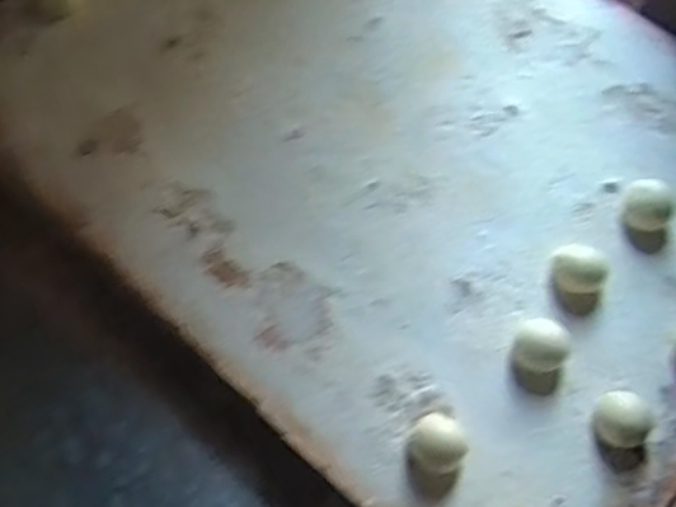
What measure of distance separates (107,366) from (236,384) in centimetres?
9.0

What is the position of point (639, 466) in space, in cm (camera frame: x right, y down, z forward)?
(18.0, 12.8, 48.6)

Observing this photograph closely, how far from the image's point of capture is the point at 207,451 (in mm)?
493

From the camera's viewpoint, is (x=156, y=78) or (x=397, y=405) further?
(x=156, y=78)

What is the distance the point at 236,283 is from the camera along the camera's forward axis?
516 mm

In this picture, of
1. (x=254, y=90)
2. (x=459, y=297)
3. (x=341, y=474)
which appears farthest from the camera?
(x=254, y=90)

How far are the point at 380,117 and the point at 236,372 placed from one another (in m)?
0.220

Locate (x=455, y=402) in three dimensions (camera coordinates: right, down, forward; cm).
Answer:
(7.2, 9.3, 49.3)

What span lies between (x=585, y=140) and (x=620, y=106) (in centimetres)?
4.2

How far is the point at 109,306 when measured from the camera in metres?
0.506

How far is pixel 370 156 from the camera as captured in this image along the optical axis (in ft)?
1.844

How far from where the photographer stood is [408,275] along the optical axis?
20.70 inches

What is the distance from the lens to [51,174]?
1.754 feet

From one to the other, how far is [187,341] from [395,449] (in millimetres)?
148

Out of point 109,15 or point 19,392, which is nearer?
point 19,392

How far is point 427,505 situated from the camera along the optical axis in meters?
0.467

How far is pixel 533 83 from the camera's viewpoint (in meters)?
0.597

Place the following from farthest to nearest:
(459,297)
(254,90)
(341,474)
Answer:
(254,90)
(459,297)
(341,474)

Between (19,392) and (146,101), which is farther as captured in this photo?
(146,101)

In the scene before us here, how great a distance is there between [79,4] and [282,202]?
0.781ft

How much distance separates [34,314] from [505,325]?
0.315 m

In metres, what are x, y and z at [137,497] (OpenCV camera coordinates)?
(-0.128, 0.155, 0.482)

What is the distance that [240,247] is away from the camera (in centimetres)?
52.5
